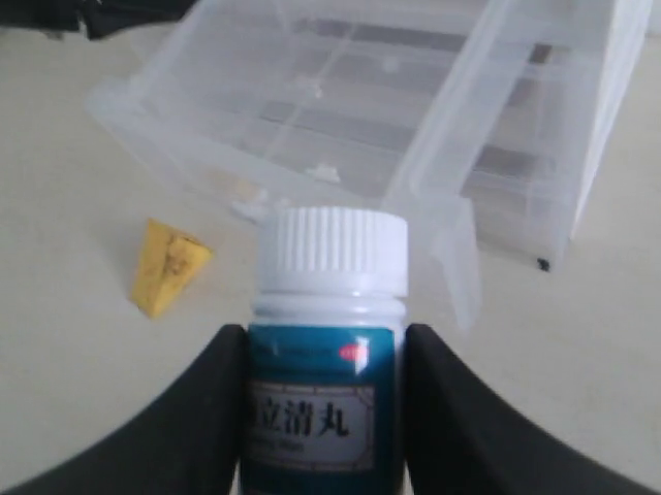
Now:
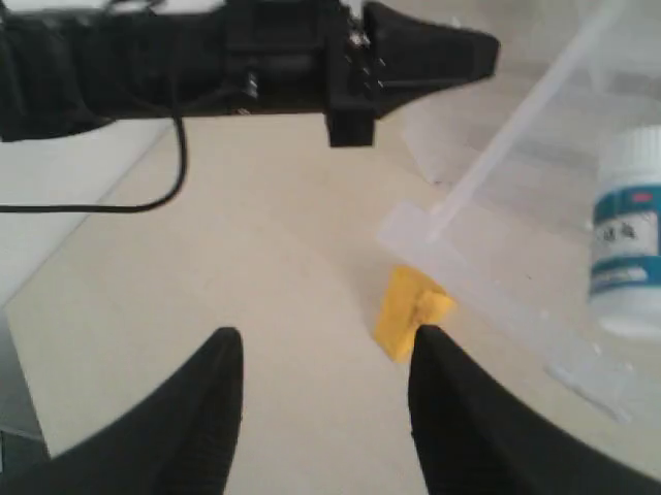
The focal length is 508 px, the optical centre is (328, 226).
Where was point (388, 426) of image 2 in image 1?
[140, 373]
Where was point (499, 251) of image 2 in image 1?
[249, 211]
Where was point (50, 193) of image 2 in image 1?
out of view
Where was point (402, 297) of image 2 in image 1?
[156, 250]
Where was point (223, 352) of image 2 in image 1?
on the gripper
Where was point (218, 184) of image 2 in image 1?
out of view
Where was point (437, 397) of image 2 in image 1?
on the gripper
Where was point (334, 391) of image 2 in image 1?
[84, 354]
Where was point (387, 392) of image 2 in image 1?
[141, 343]
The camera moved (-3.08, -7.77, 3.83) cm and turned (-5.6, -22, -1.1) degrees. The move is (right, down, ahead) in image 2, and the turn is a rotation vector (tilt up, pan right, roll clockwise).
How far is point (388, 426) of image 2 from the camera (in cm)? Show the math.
In image 1: (140, 373)
Lens distortion: small
With the camera's turn undone = (140, 373) rotated by (5.6, 22, 1.1) degrees = (343, 311)
Shift in y = 311 - 426 = -115 px
Pixels from centre = 311 - 226 = 85 px
Depth = (focal length × move down - pixels from centre × move ahead) / shift = (508 × (-7.77) - 85 × 3.83) / (-115) = (-3947.16 - 325.55) / (-115) = -4272.71 / (-115) = 37.2 cm
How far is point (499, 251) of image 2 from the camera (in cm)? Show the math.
In image 1: (249, 211)
Lens distortion: small
With the camera's turn undone = (249, 211) rotated by (5.6, 22, 1.1) degrees = (448, 160)
Shift in y = 160 - 251 = -91 px
Pixels from centre = 160 - 226 = -66 px
Depth = (focal length × move down - pixels from centre × move ahead) / shift = (508 × (-7.77) - (-66) × 3.83) / (-91) = (-3947.16 - (-252.78)) / (-91) = -3694.38 / (-91) = 40.6 cm
